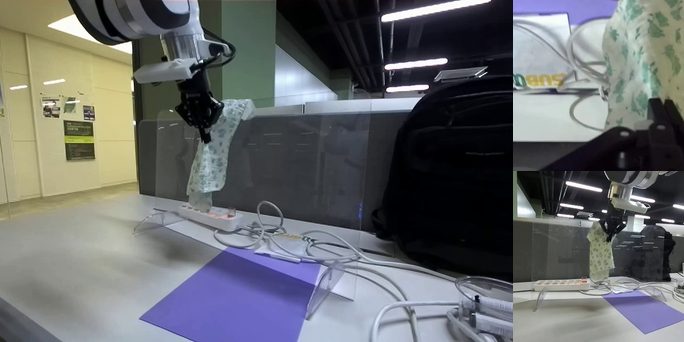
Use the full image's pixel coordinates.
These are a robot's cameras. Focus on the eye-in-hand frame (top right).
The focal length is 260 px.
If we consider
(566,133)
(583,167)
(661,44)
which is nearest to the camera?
(583,167)

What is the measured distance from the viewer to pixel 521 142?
67.6 cm

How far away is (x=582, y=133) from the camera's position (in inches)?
25.34

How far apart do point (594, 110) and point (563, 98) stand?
2.94 inches

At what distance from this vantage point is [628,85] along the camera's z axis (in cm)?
19.4

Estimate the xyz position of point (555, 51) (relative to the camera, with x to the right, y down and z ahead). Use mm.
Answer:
(-73, -58, 459)

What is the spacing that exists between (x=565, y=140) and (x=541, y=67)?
231mm

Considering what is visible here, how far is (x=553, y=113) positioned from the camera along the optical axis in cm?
60.1

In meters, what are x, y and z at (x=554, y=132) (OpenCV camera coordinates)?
(-0.105, 0.113, 0.642)

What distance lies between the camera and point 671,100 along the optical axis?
16.3 cm

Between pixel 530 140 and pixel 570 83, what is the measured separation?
0.229 meters

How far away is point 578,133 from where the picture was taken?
2.113 feet

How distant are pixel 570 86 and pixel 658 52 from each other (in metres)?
0.362

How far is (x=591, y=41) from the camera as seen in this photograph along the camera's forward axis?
1.556ft

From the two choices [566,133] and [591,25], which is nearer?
[591,25]

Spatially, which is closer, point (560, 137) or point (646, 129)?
point (646, 129)

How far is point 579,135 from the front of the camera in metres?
0.648
